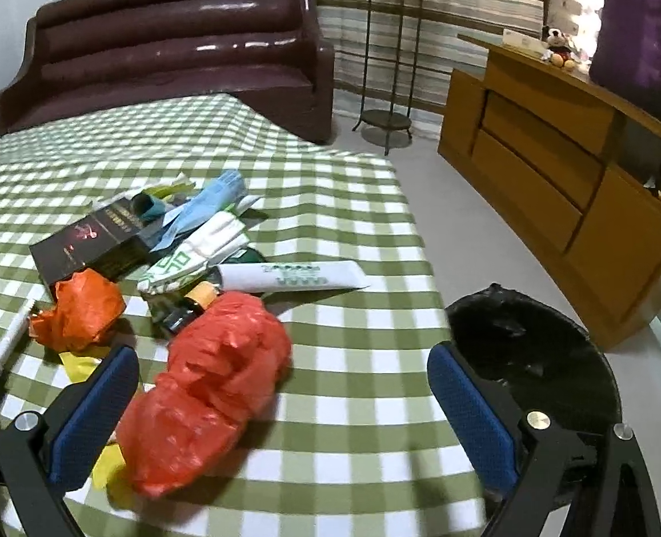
[request] How far back from the lens is the red bag at (216, 388), in meters? Digits only.
[reply] 0.113
[request] Depth order question: does pixel (475, 204) come after the worktop at (341, 451) going away from the camera?
[reply] Yes
[request] How far off is pixel (189, 328) from whoever took this picture, in meters? Digits only.
[reply] 0.130
[request] Depth estimate for the black-lined trash bin at (541, 343), please. Measure in meters. Digits only.
[reply] 0.331
[request] What's farther from the viewpoint: pixel (555, 44) or pixel (280, 233)?
[reply] pixel (555, 44)
[request] Distance, the red bag at (216, 388) to the black-lined trash bin at (541, 343), in meters? Digits only.
[reply] 0.351
[request] Looking at this photo, is pixel (104, 417) farther from the camera than pixel (536, 364)?
[reply] No
